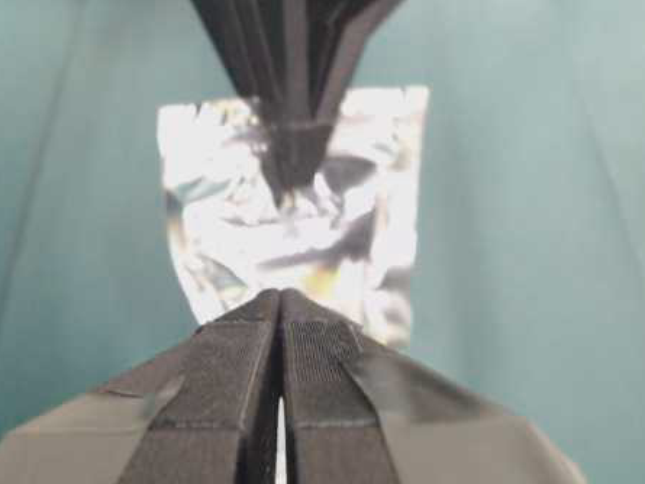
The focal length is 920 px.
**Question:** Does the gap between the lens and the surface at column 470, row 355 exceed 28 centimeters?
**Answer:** yep

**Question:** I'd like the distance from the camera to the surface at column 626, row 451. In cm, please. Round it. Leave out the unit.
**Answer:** 35

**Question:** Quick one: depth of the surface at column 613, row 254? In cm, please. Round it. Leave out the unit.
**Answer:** 41

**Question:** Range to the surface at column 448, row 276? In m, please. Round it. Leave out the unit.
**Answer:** 0.40

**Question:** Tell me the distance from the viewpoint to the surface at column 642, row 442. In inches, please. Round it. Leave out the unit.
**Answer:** 14

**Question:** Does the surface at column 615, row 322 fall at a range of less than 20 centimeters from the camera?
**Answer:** nope

